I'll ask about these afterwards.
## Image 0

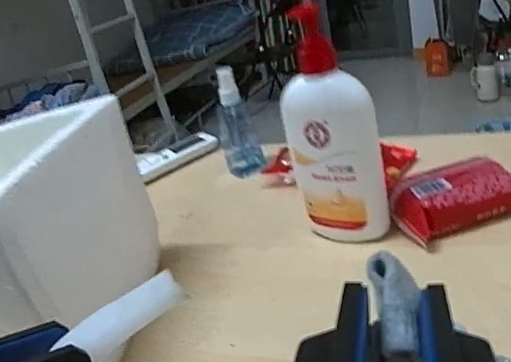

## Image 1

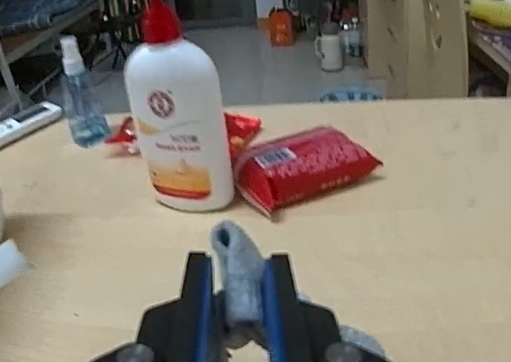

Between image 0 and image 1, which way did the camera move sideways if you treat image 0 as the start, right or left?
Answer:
Right.
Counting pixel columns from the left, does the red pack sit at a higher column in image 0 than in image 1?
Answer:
Yes.
